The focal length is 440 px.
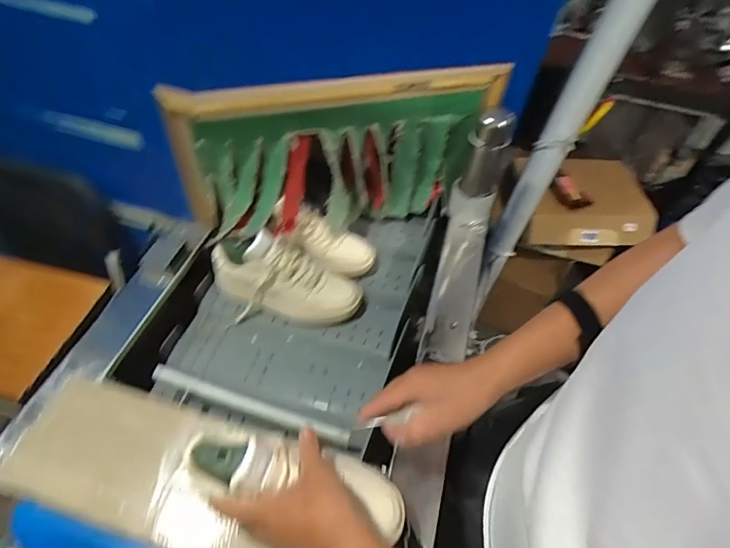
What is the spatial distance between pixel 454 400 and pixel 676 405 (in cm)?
21.7

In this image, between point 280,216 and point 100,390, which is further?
point 280,216

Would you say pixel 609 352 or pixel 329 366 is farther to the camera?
pixel 329 366

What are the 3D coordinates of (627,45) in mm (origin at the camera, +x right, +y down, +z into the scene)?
(458, -399, 761)

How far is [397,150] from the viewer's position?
0.83 meters

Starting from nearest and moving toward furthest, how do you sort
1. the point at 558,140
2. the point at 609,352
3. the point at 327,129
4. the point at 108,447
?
the point at 609,352, the point at 108,447, the point at 327,129, the point at 558,140

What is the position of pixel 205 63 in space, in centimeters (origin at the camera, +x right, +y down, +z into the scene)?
(-23.8, -31.5, 65.1)

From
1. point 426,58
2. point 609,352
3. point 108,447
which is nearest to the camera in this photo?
point 609,352

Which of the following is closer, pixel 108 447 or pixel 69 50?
pixel 108 447

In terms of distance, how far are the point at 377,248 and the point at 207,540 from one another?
21.31 inches

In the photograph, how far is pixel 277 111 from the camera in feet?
2.25

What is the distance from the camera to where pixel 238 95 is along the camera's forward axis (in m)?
0.64

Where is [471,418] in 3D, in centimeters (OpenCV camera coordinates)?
(10.8, 14.7, 44.3)

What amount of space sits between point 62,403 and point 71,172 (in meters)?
0.47

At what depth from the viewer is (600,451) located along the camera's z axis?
292 millimetres

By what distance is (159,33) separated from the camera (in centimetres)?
59.2

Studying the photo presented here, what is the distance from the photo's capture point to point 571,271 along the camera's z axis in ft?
4.24

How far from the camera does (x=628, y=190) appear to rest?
120.2 cm

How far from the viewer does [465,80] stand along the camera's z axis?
746 mm

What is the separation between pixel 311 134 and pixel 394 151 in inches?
6.85

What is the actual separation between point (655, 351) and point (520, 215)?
83.5 centimetres

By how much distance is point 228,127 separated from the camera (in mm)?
681

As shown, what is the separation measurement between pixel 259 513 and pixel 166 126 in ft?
1.91
